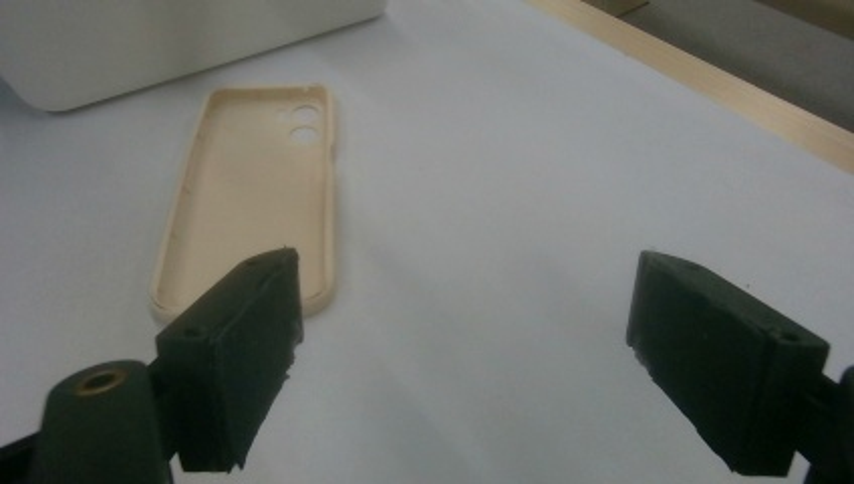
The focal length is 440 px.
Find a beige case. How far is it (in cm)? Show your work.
Location: (250, 192)
Endpoints: (173, 203), (336, 205)
Span in the image = sqrt((336 - 173)**2 + (205 - 203)**2) = 163 px
Actual span ~ 8.6 cm
Distance from the camera = focal length * actual span / span in the image = 440 * 8.6 / 163 = 23.2 cm
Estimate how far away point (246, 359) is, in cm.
7.2
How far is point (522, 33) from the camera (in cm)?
37.1
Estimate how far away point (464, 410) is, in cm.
18.0
